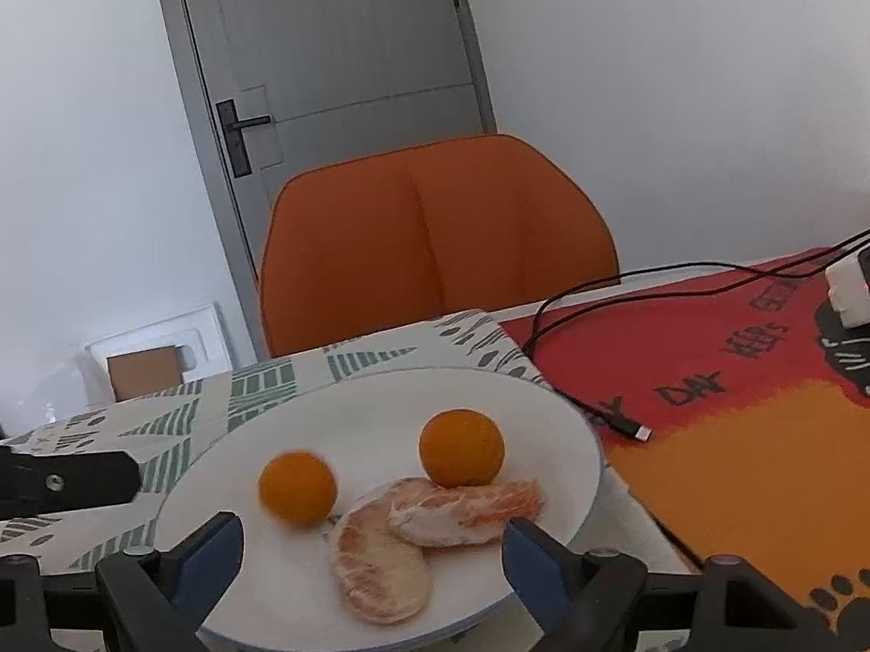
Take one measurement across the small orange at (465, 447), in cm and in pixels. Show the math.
Real size: about 4.0 cm
Endpoints: (418, 450), (503, 445)
Size in the image = sqrt((503 - 418)^2 + (450 - 445)^2) = 85 px
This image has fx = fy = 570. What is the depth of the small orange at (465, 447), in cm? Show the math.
Distance = focal length * real size / size in the image = 570 * 4.0 / 85 = 26.8 cm
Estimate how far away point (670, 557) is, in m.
0.19
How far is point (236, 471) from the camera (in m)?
0.30
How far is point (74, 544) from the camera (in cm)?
30.5
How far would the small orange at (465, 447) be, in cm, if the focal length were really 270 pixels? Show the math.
Distance = focal length * real size / size in the image = 270 * 4.0 / 85 = 12.7 cm
